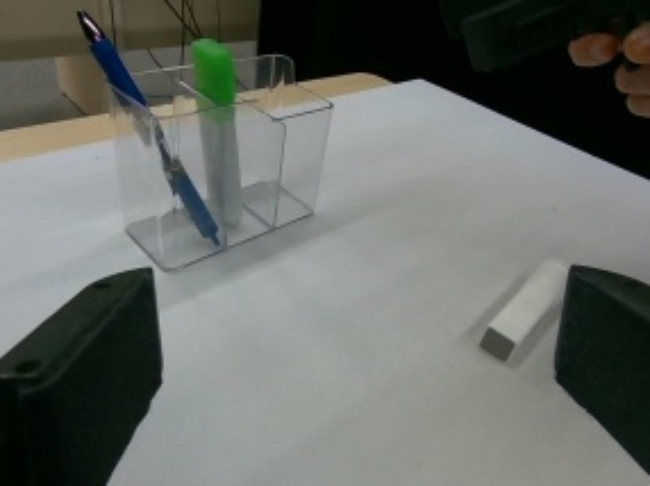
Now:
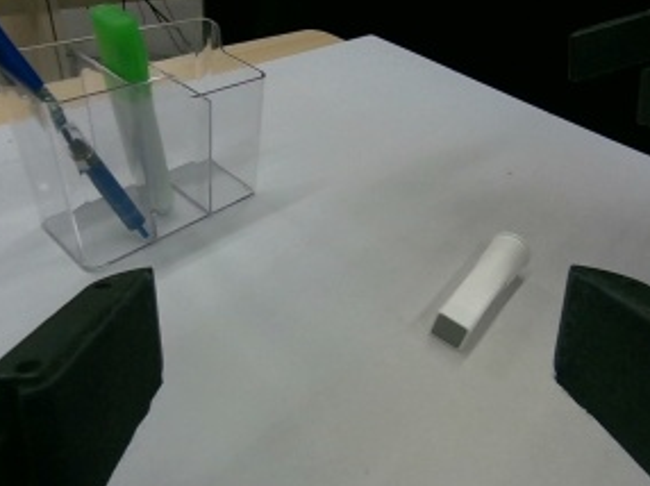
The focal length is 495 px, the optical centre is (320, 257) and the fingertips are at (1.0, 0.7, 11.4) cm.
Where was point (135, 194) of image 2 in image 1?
[211, 206]
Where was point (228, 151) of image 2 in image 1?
[292, 174]
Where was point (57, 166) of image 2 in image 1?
[151, 177]
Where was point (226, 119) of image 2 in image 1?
[296, 143]
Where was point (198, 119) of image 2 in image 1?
[273, 142]
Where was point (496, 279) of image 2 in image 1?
[543, 299]
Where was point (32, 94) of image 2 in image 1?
[139, 112]
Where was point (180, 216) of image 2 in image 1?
[247, 230]
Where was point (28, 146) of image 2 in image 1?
[125, 158]
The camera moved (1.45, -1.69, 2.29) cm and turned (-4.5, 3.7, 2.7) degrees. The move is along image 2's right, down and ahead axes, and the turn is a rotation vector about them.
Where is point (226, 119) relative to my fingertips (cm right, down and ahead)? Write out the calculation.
Same point in image 1: (296, 143)
Lens distortion: small
Without the rotation = (296, 143) rotated by (4.5, -3.7, -2.7) degrees = (257, 103)
Parallax in x = 257 − 226 = 31 px
Pixels from centre = 257 − 320 = -63 px
Depth = (focal length × move right − pixels from centre × move ahead) ÷ parallax = (495 × 1.45 − (-63) × 2.29) ÷ 31 = (717.75 − (-144.27)) ÷ 31 = 862.02 ÷ 31 = 27.8 cm
Right of the camera = (x − centre x) × depth ÷ focal length = (226 − 320) × 27.8 ÷ 495 = -5.3 cm
Down from the camera = (y − centre y) × depth ÷ focal length = (119 − 257) × 27.8 ÷ 495 = -7.8 cm
From the fingertips = (right, down, depth) − fingertips = (-5.3, -7.8, 27.8) − (1.0, 0.7, 11.4) = (-6.3, -8.5, 16.4) cm
Between the fingers? no
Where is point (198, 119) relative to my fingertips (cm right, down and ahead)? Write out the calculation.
Same point in image 1: (273, 142)
Lens distortion: small
Without the rotation = (273, 142) rotated by (4.5, -3.7, -2.7) degrees = (233, 102)
Parallax in x = 233 − 198 = 35 px
Pixels from centre = 233 − 320 = -87 px
Depth = (focal length × move right − pixels from centre × move ahead) ÷ parallax = (495 × 1.45 − (-87) × 2.29) ÷ 35 = (717.75 − (-199.23)) ÷ 35 = 916.98 ÷ 35 = 26.2 cm
Right of the camera = (x − centre x) × depth ÷ focal length = (198 − 320) × 26.2 ÷ 495 = -6.5 cm
Down from the camera = (y − centre y) × depth ÷ focal length = (119 − 257) × 26.2 ÷ 495 = -7.3 cm
From the fingertips = (right, down, depth) − fingertips = (-6.5, -7.3, 26.2) − (1.0, 0.7, 11.4) = (-7.5, -8.0, 14.8) cm
Between the fingers? no
